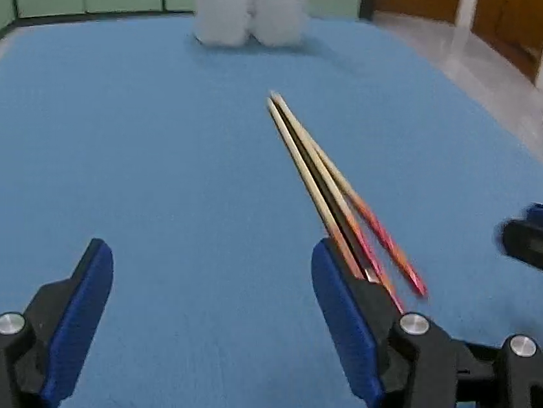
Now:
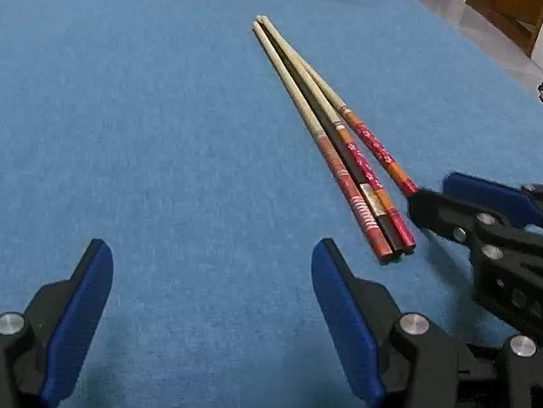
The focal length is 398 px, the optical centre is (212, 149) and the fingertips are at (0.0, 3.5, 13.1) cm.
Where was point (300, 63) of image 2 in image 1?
[312, 146]
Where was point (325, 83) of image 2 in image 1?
[334, 167]
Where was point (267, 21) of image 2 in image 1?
[281, 101]
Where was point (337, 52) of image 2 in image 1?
[346, 129]
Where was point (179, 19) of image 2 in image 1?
[193, 91]
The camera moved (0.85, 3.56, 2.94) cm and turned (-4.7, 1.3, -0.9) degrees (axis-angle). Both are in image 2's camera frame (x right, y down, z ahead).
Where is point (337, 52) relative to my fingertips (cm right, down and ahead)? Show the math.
In image 1: (346, 129)
Lens distortion: too large to triangulate
Estimated depth: about 31.1 cm
Right of the camera: about 10.3 cm
Down from the camera: about -8.1 cm
Offset = (right, down, depth) - fingertips = (10.3, -8.1, 31.1) - (0.0, 3.5, 13.1) = (10.3, -11.6, 18.0) cm
If I closed now, would that point be between the fingertips? no
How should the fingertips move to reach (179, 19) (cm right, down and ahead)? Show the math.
In image 1: (193, 91)
Lens distortion: too large to triangulate
Estimated depth: about 34.5 cm
Right of the camera: about -3.0 cm
Down from the camera: about -11.8 cm
Offset = (right, down, depth) - fingertips = (-3.0, -11.8, 34.5) - (0.0, 3.5, 13.1) = (-3.0, -15.3, 21.4) cm
If I closed now, would that point be between the fingertips? no
